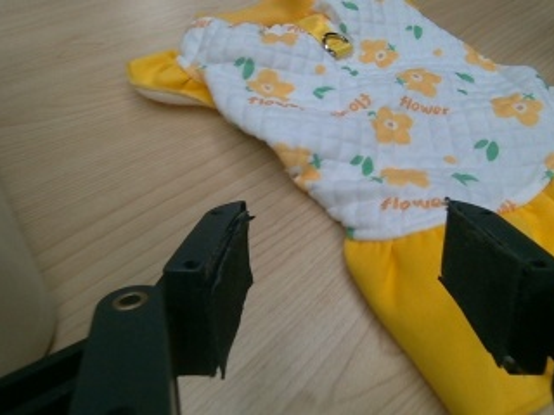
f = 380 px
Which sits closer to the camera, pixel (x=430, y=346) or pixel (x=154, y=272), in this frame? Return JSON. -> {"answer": "pixel (x=430, y=346)"}
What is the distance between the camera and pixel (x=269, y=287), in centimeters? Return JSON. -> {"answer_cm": 16.6}
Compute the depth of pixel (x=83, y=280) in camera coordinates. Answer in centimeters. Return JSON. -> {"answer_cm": 17.1}
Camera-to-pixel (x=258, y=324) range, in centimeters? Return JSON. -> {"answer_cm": 15.6}
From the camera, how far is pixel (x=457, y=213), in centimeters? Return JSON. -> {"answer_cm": 9.1}
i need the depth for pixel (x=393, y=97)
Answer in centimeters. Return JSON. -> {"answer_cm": 22.7}
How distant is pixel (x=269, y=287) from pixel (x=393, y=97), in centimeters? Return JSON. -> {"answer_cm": 14.2}
